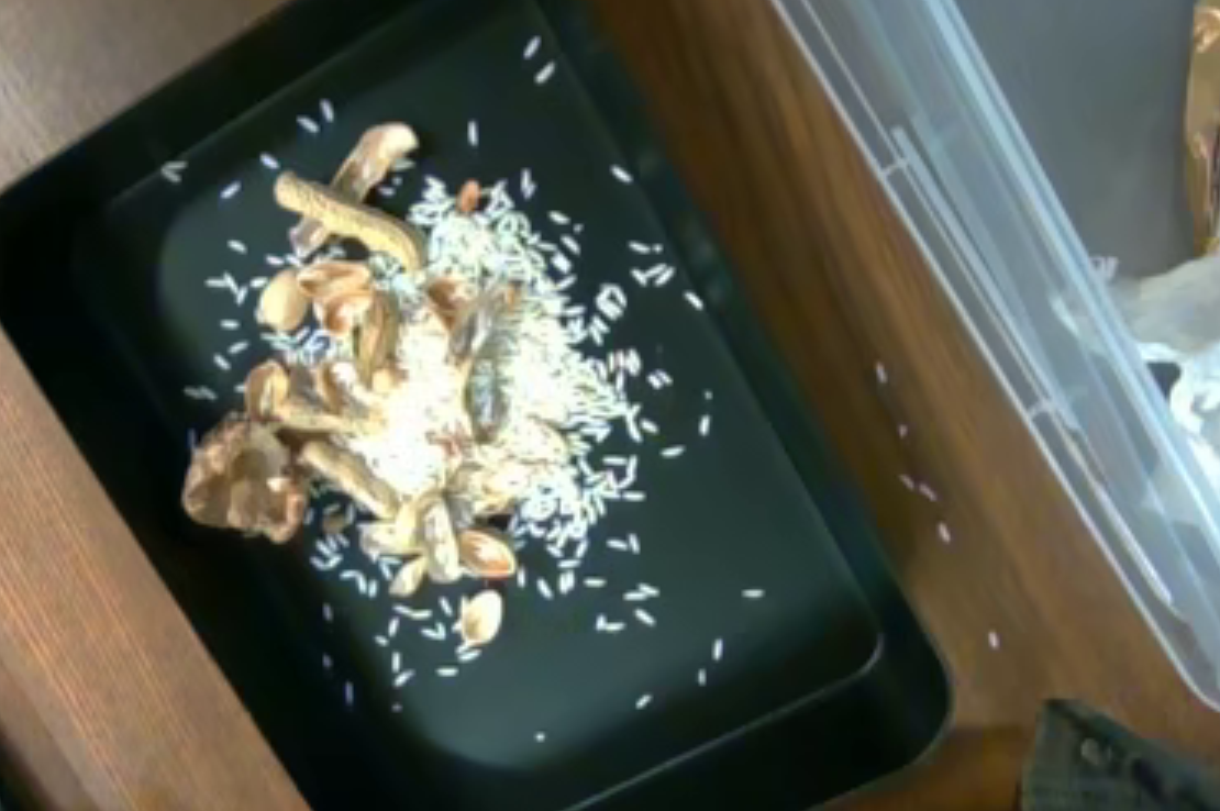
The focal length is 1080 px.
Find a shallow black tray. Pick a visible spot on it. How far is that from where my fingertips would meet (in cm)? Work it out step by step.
Where the fingertips would meet: pixel (499, 763), depth ≈ 9.5 cm
Shallow black tray: pixel (512, 792), depth ≈ 36.4 cm
Forward = object depth - fingertip depth = 36.4 - 9.5 = 26.9 cm
Right of the fingertips ≈ 0.2 cm
Down from the fingertips ≈ 10.5 cm
Distance = sqrt(forward^2 + right^2 + down^2) = sqrt(26.9^2 + 0.2^2 + 10.5^2) = 28.9 cm
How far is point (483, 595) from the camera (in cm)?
34.8
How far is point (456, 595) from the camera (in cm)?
35.0
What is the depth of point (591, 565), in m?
0.344
